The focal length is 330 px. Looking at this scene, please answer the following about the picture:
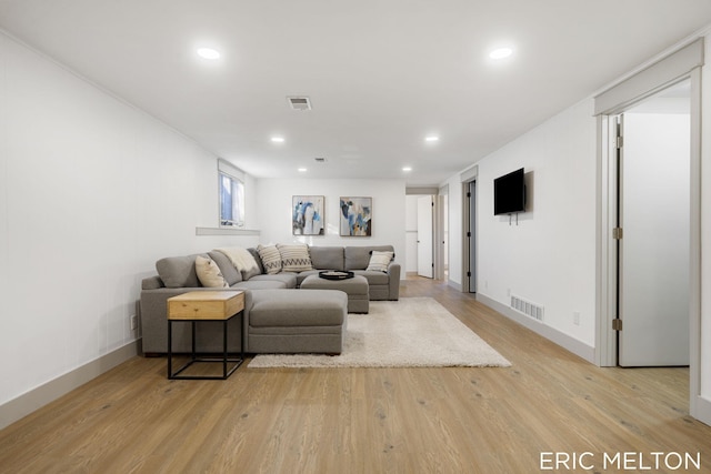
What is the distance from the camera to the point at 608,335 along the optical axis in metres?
2.79

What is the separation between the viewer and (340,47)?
2.14 meters

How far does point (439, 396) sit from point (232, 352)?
5.96 ft

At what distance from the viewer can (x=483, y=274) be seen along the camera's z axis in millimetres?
5434

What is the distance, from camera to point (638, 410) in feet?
6.89

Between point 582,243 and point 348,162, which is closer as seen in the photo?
point 582,243

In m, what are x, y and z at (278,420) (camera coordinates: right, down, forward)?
(-0.46, 1.09, 1.98)

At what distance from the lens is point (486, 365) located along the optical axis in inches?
110

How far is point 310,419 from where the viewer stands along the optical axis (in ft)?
6.55

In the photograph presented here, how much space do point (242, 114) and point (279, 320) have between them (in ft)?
6.73

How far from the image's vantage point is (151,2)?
172 cm

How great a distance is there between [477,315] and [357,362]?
237cm

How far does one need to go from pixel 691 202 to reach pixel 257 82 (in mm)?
3072

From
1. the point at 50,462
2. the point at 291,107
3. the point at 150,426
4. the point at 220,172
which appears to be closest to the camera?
the point at 50,462

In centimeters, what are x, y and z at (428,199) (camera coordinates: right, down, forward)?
(192, -100, 877)

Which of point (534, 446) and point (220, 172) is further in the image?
point (220, 172)

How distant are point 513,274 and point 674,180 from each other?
6.41 feet

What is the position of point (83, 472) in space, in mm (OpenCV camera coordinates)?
(-1264, 1096, 1546)

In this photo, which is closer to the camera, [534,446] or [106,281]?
[534,446]

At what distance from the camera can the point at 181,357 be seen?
3035mm

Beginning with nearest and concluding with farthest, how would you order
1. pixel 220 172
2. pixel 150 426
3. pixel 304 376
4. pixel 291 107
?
pixel 150 426 → pixel 304 376 → pixel 291 107 → pixel 220 172

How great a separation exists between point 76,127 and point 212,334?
193 centimetres

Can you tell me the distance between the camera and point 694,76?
2.03 meters
